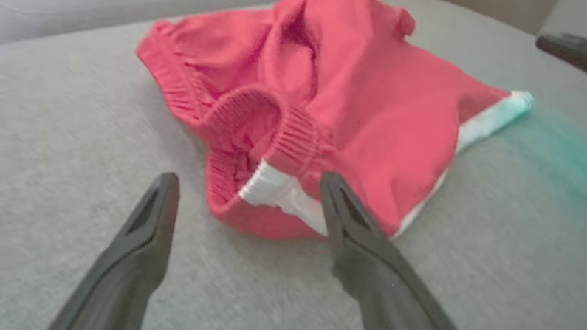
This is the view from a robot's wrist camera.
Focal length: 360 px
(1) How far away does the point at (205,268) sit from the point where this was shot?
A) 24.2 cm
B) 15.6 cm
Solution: B
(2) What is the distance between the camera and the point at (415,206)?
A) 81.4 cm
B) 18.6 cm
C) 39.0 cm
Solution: B
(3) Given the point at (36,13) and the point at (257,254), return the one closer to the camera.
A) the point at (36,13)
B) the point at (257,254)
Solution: B
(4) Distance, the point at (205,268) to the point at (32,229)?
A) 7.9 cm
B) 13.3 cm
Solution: A
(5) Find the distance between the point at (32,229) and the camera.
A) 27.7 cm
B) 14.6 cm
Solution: B
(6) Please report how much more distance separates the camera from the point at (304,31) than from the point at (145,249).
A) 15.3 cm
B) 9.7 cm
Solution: A
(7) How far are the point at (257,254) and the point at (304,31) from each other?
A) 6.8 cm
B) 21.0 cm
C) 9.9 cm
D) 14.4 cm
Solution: D
